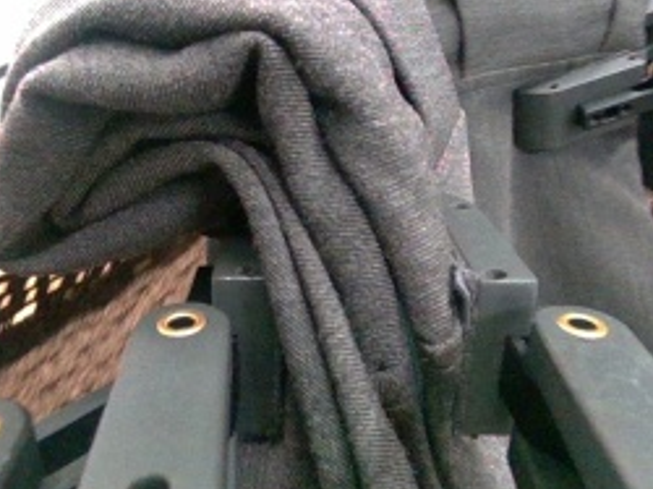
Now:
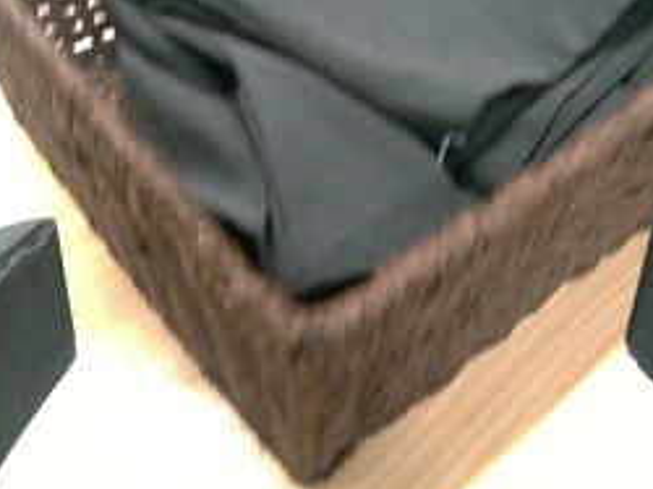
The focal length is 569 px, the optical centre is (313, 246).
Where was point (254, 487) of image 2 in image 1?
out of view
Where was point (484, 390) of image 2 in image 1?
out of view
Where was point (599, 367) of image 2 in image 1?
out of view
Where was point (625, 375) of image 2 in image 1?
out of view
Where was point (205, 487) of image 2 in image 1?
out of view
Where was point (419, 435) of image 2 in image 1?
out of view
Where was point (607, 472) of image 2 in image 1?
out of view
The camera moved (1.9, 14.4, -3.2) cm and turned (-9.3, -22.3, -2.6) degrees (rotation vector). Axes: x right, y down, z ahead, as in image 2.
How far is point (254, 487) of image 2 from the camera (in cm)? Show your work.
Same point in image 1: out of view, so can't triangulate
Depth: about 20.1 cm
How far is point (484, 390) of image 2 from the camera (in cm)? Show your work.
Same point in image 1: out of view, so can't triangulate
Depth: about 21.9 cm
